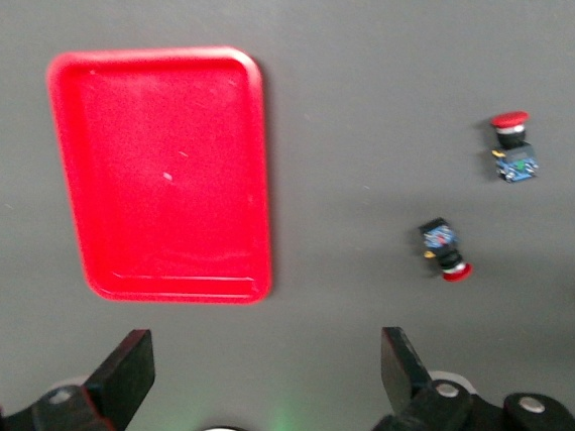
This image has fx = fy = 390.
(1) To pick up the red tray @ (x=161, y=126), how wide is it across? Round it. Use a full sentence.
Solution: Measured across, the red tray @ (x=161, y=126) comes to 27 centimeters.
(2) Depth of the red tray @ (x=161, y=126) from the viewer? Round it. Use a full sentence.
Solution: In camera coordinates, the red tray @ (x=161, y=126) has a depth of 51 centimeters.
